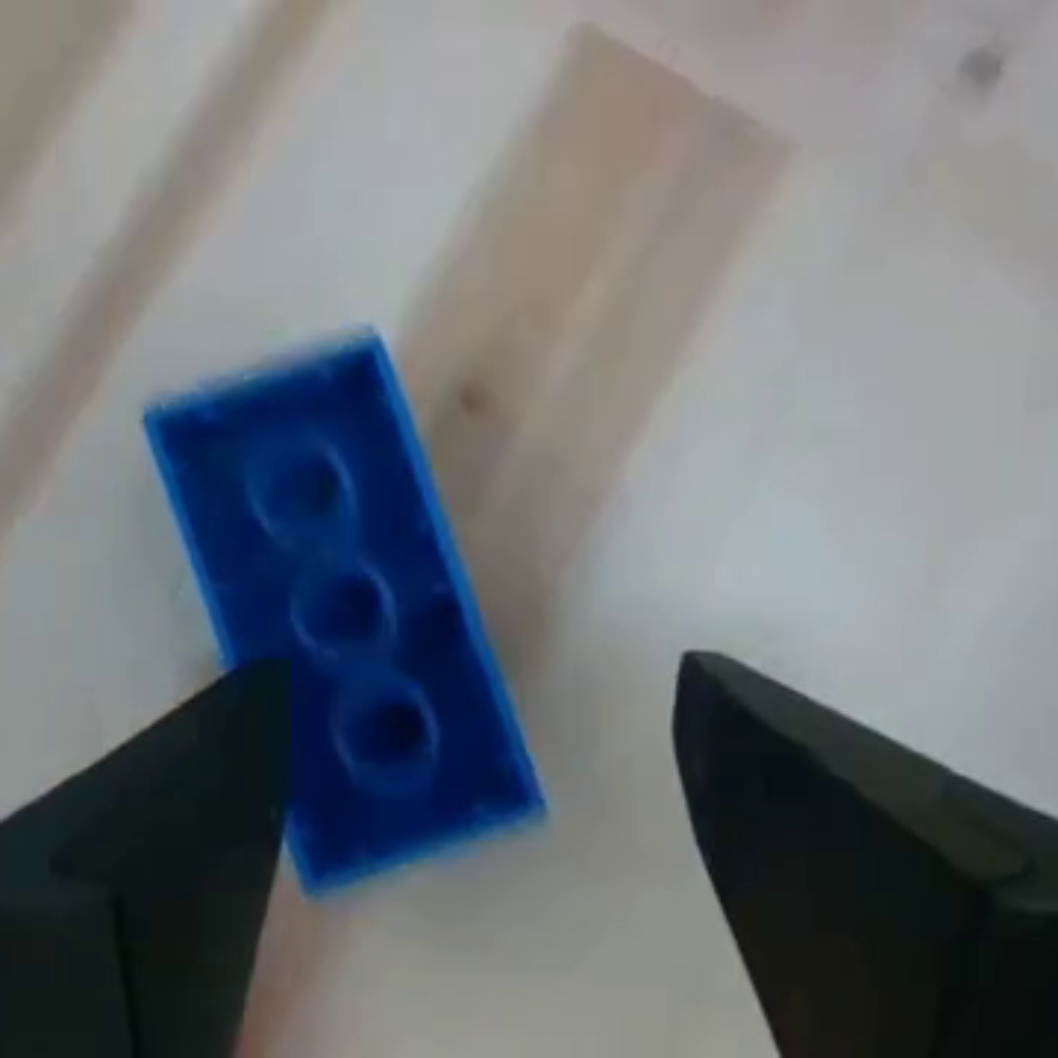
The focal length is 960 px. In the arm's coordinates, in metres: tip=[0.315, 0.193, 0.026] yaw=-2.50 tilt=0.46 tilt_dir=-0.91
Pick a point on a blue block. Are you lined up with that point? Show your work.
Blue block: at (342, 603)
Spot straight below the gripper: (485, 685)
Offset right in the image ≈ -0.018 m
Offset up in the image ≈ 0.010 m
Image right, in the arm's axes = (cos(yaw), sin(yaw)) = (cos(-2.50), sin(-2.50)) = (-0.801, -0.598)
Image up, in the arm's axes = (-sin(yaw), cos(yaw)) = (0.598, -0.801)
Move = offset right × image right + offset up × image up = -0.018 × (-0.801, -0.598) + 0.010 × (0.598, -0.801) = (0.020, 0.003) m
New position = tip + move = (0.315, 0.193) + (0.020, 0.003) = (0.335, 0.196) m
Distance to move = √(0.020² + 0.003²) = 0.02022 m
Lined up (within 0.02 m)? 0.02022 ≥ 0.02, so no
